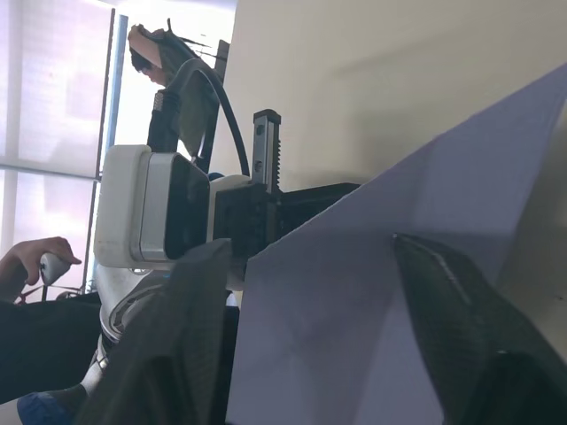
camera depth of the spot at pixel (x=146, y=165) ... 122 mm
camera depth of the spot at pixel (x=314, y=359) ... 110 mm
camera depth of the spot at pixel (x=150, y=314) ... 64 mm
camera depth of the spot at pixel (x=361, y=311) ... 101 mm
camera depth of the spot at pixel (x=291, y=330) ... 114 mm
